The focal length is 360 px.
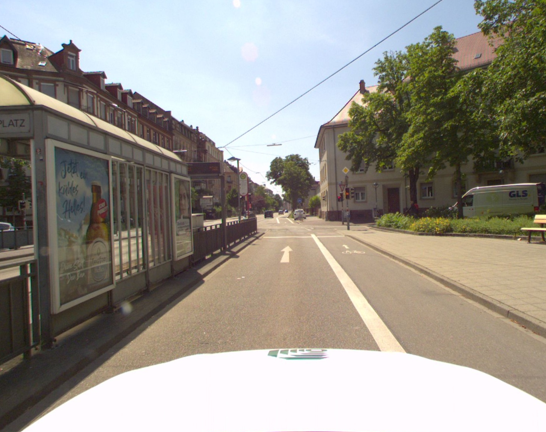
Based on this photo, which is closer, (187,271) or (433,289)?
(433,289)

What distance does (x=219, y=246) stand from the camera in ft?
42.0

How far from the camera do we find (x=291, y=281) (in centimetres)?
782

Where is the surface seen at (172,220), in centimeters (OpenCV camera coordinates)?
(-211, 9, 790)

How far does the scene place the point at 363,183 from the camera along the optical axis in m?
38.0

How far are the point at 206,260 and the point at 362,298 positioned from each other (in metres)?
5.90

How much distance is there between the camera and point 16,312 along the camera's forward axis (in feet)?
12.0

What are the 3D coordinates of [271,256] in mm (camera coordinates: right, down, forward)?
(-6, 1342, 12301)

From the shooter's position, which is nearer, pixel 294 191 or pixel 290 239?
pixel 290 239

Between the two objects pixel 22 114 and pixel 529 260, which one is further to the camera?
pixel 529 260

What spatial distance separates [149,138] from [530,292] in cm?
5906

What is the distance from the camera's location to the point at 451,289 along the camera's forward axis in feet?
22.0

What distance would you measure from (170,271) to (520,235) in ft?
37.1

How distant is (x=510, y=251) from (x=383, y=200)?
92.4 feet

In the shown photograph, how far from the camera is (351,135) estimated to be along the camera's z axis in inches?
1275

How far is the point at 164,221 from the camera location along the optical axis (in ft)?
24.7

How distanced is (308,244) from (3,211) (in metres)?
33.8

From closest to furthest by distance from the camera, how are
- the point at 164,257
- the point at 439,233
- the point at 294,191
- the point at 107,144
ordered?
the point at 107,144, the point at 164,257, the point at 439,233, the point at 294,191

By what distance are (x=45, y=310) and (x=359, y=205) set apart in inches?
1432

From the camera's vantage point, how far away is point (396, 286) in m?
6.96

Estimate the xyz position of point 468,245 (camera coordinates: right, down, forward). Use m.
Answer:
(6.33, 0.94, 11.43)

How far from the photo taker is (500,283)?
6.41 m

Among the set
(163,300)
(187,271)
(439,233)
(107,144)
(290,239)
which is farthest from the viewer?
(290,239)
